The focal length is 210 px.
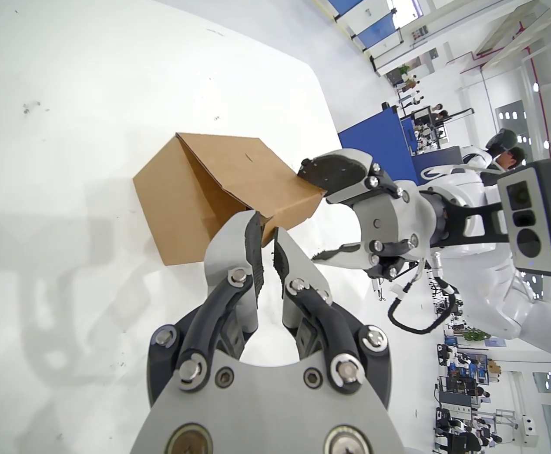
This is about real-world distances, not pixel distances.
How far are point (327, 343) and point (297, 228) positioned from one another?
0.945 ft

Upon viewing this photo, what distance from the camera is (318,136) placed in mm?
491

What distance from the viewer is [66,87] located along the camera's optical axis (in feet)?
0.473

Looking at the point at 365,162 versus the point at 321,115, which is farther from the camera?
the point at 321,115

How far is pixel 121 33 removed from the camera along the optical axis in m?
0.184

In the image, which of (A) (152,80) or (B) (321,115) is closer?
(A) (152,80)

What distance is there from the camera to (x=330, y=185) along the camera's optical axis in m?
0.179

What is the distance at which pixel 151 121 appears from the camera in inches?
7.62

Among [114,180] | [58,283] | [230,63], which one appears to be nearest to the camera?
[58,283]

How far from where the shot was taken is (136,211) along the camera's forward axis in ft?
0.554

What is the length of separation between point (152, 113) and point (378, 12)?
6.086 metres

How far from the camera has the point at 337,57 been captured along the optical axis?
3.548 m

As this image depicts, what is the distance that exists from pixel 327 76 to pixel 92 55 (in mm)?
3525

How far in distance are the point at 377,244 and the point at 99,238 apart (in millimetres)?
213

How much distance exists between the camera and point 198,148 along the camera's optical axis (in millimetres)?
135

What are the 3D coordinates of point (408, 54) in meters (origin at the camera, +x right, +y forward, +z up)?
(3.204, 4.873, 4.161)

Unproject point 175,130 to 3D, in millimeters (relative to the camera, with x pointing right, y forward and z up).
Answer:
(-104, 212, 100)

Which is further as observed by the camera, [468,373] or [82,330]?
[468,373]

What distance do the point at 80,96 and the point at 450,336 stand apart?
7628 mm

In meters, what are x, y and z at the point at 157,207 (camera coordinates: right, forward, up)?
(-0.093, 0.161, 0.015)

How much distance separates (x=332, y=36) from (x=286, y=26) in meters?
1.974

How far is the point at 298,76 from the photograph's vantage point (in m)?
0.471

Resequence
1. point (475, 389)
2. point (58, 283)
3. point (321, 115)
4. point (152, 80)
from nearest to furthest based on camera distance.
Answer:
point (58, 283) → point (152, 80) → point (321, 115) → point (475, 389)
